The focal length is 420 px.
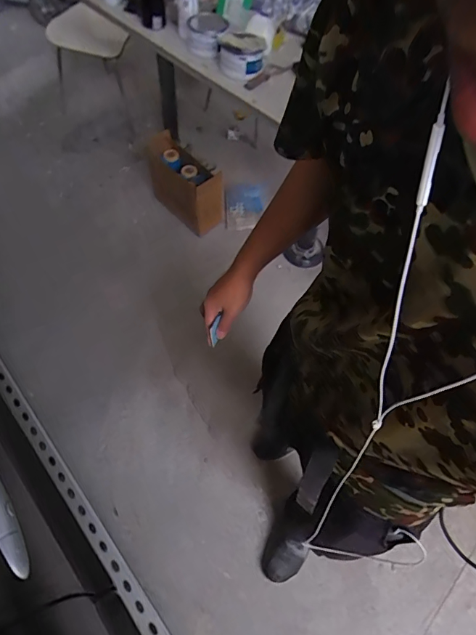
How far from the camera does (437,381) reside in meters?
0.301

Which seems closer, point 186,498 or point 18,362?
point 186,498

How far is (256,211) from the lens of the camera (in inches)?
75.48

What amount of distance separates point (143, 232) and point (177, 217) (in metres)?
0.167

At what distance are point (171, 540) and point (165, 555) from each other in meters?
0.042

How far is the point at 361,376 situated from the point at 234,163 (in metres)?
1.891

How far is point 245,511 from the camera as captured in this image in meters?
1.291

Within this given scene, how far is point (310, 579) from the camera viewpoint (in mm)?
1194

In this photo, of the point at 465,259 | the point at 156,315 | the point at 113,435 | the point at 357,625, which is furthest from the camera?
the point at 156,315

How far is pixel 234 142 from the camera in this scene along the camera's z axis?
223.5 centimetres

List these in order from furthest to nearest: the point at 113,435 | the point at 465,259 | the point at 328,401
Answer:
the point at 113,435, the point at 328,401, the point at 465,259

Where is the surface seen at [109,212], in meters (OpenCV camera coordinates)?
(-0.592, -0.482, 1.916)

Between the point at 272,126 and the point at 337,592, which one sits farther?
the point at 272,126

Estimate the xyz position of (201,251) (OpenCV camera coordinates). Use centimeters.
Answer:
(-15.9, -28.5, 180.8)

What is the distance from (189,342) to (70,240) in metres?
0.702

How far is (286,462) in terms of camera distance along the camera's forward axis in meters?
1.361

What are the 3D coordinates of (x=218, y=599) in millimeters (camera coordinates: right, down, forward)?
(-56, 783, 1162)

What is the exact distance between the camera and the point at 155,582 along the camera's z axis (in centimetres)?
115.9

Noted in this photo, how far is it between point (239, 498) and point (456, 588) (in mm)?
668

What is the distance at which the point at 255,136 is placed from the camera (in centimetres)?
204.9

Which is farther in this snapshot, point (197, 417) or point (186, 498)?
point (197, 417)

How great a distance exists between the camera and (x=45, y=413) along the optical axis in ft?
4.489

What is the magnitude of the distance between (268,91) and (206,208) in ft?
1.868
